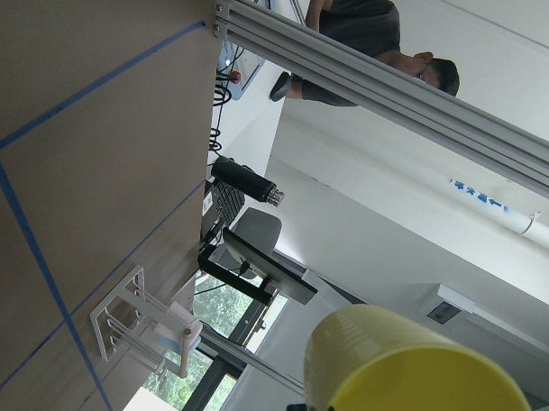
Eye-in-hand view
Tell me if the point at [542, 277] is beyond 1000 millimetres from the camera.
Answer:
Yes
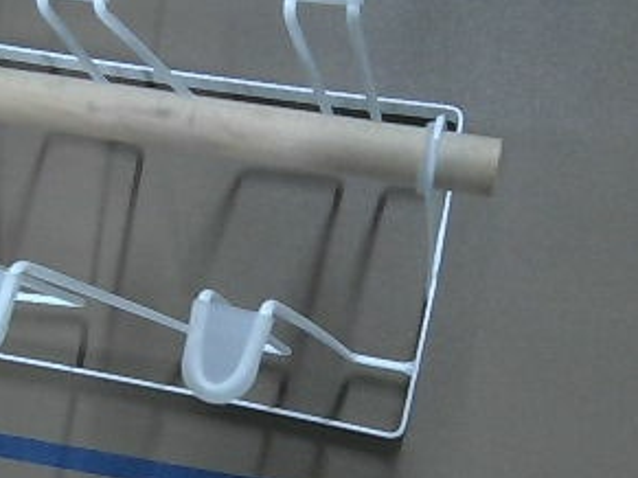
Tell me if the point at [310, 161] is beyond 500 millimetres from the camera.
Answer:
No
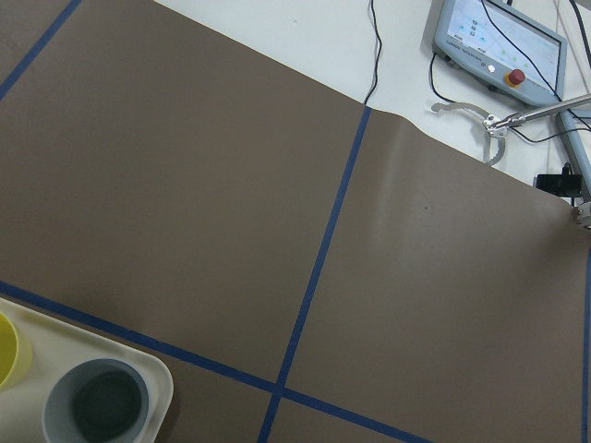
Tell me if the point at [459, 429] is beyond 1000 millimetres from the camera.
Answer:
No
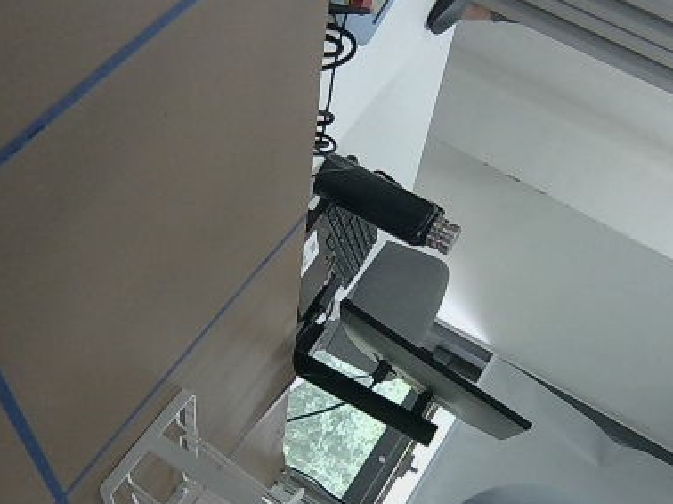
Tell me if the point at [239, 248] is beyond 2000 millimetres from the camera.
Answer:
No
